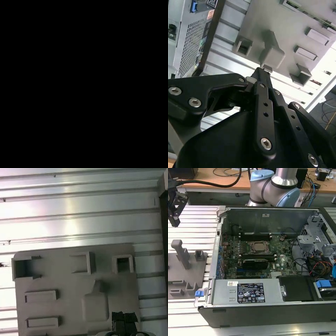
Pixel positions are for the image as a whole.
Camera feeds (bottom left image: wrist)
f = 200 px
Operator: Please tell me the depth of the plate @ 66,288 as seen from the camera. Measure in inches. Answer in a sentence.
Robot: In this image, the depth of the plate @ 66,288 is roughly 14.6 in.
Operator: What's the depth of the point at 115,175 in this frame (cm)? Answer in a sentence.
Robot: The camera is separated from the point at 115,175 by 36.7 cm.
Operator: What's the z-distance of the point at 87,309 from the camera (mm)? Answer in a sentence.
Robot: Relative to the camera, the point at 87,309 sits at a depth of 228 mm.
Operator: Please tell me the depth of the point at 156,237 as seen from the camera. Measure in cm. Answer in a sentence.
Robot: Relative to the camera, the point at 156,237 sits at a depth of 35.9 cm.
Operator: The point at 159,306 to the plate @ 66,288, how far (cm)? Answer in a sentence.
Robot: Measured in 3D, the distance from the point at 159,306 to the plate @ 66,288 is 17.1 cm.
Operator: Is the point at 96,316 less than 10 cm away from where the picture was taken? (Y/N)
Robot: N
